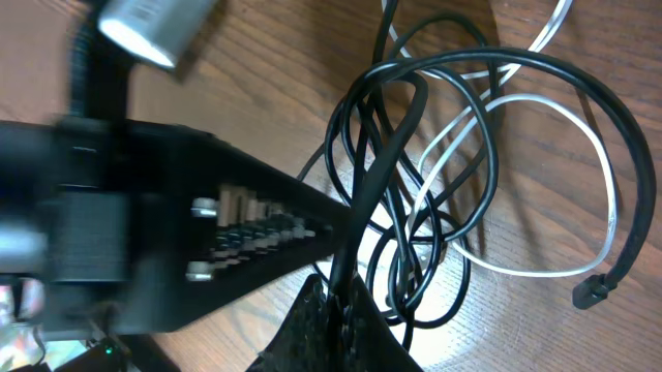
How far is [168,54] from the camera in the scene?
11.8 cm

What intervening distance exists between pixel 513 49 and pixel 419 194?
0.299 feet

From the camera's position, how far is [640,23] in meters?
0.164

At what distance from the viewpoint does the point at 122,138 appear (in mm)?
111

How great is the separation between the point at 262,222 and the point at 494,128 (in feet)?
0.500

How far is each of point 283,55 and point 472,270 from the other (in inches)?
8.38

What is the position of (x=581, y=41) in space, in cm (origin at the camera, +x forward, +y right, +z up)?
(17.6, 13.4, 7.5)

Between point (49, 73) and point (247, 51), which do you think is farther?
point (49, 73)

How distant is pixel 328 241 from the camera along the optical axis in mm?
155

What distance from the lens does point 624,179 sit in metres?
0.179

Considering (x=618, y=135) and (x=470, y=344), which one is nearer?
(x=618, y=135)

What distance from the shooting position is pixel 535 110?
192 millimetres

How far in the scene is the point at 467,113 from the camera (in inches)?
8.26

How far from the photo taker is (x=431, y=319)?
0.250 metres

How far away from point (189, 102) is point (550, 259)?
1.069ft

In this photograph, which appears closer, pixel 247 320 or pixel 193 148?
pixel 193 148

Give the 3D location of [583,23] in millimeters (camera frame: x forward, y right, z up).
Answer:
(174, 134, 84)
